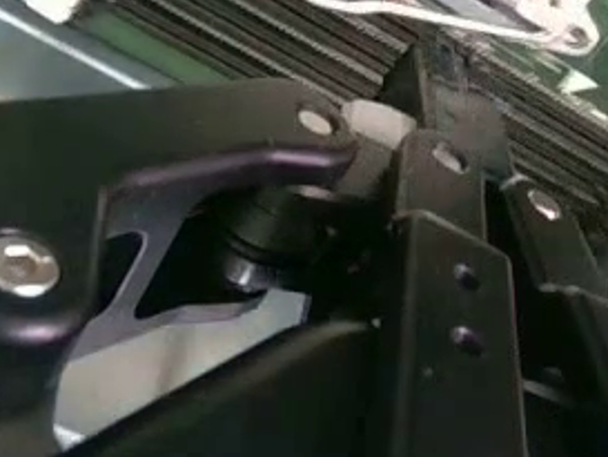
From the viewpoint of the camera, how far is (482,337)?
0.08m

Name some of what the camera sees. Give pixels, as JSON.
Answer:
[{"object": "thin wire lever", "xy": [406, 14]}]

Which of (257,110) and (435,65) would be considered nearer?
(257,110)

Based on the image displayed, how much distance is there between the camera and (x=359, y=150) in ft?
0.39

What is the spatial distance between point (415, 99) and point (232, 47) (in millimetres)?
83

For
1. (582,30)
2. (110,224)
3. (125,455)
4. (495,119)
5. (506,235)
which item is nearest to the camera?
(125,455)

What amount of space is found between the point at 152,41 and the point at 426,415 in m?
0.16

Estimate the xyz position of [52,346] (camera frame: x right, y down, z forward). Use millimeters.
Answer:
(-19, 9, 70)

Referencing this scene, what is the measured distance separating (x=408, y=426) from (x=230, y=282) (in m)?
0.04

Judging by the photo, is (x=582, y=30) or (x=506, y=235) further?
(x=582, y=30)

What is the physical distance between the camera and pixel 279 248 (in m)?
0.11

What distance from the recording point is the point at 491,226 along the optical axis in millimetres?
120

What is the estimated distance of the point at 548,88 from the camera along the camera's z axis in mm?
210

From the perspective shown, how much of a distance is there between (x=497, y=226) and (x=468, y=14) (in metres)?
0.09

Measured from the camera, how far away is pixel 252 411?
75 mm

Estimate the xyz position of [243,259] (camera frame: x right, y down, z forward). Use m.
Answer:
(-0.007, 0.004, 0.110)

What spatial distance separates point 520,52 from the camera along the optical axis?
0.20 meters

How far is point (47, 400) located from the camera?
76 millimetres
